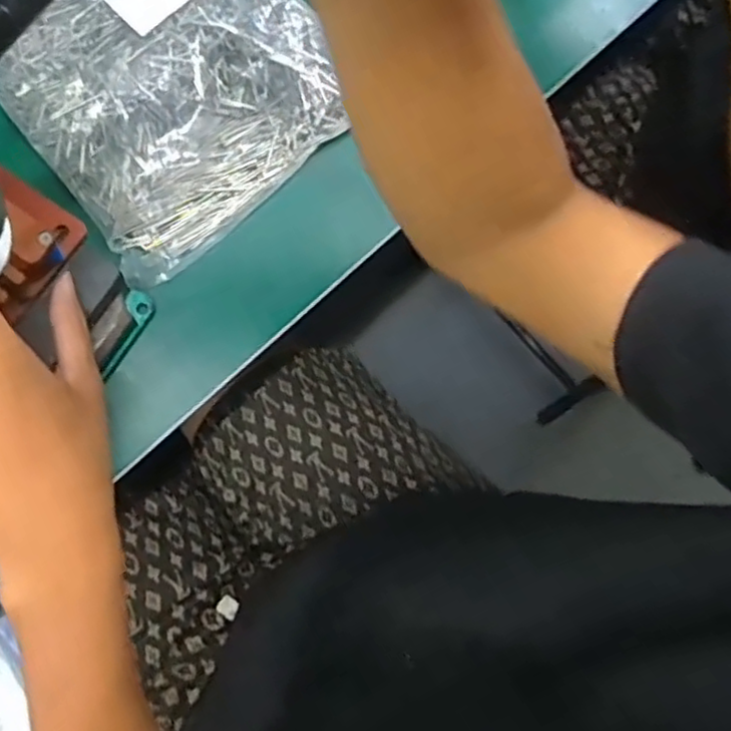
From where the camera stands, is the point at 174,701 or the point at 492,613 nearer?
the point at 492,613

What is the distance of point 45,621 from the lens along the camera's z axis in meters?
0.312

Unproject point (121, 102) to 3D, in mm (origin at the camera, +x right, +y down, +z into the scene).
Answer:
(-163, -176, 409)

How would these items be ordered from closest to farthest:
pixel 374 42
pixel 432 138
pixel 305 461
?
pixel 374 42, pixel 432 138, pixel 305 461

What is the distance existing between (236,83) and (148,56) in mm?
64

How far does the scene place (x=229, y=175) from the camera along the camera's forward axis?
0.449 meters

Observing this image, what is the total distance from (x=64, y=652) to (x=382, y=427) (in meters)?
0.368

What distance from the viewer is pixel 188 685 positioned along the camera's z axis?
1.814 feet

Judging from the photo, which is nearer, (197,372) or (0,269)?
(0,269)

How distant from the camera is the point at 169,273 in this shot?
0.428m

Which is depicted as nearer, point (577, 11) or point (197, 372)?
point (577, 11)

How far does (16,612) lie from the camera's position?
311 millimetres

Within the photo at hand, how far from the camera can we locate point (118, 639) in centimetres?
33.1

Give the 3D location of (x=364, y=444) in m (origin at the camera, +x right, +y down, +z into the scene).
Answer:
(-0.009, 0.062, 0.621)

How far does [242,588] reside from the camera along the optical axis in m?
0.556

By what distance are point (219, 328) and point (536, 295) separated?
1.477ft

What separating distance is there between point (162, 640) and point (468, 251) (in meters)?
0.408

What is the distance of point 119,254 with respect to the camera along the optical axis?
1.342 feet

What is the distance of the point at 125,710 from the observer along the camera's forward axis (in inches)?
13.35

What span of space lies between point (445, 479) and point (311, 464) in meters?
0.119

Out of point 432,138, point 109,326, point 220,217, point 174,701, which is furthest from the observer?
point 174,701

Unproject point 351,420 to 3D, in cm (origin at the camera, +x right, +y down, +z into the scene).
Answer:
(-2.0, 4.3, 63.0)

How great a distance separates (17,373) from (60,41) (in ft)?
0.827
